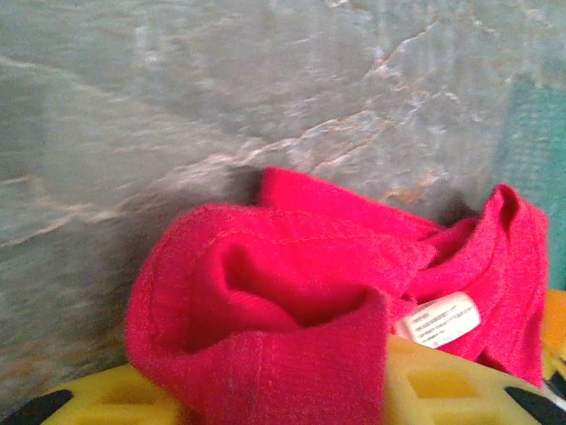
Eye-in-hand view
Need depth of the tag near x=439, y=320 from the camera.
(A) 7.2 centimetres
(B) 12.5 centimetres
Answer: B
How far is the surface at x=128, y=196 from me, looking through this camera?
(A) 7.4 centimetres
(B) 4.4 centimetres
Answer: A
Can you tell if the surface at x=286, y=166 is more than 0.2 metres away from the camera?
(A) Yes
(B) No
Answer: B
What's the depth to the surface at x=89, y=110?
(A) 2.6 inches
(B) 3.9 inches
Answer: A
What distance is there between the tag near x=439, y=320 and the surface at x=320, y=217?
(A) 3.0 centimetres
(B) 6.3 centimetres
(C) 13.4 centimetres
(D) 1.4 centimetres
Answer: B
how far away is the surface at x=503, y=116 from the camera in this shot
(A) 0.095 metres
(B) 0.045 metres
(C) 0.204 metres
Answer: C
